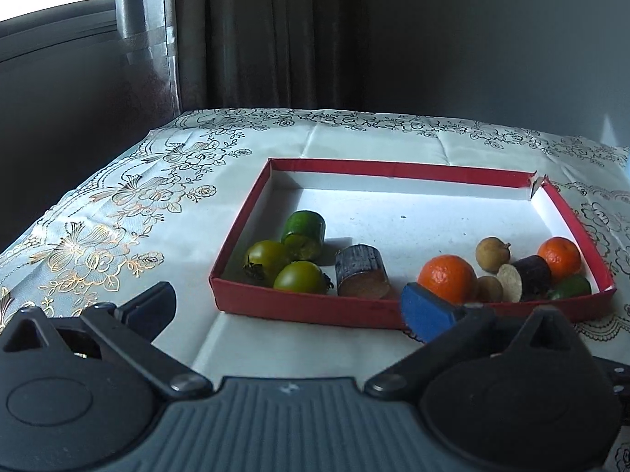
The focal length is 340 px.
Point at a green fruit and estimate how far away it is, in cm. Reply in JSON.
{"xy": [304, 229], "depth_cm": 25.8}
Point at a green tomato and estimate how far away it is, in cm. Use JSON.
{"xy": [299, 276], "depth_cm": 21.2}
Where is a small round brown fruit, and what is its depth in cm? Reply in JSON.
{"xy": [493, 254], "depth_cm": 23.3}
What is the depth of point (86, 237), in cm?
30.3
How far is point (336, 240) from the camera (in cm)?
28.9
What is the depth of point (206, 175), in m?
0.414
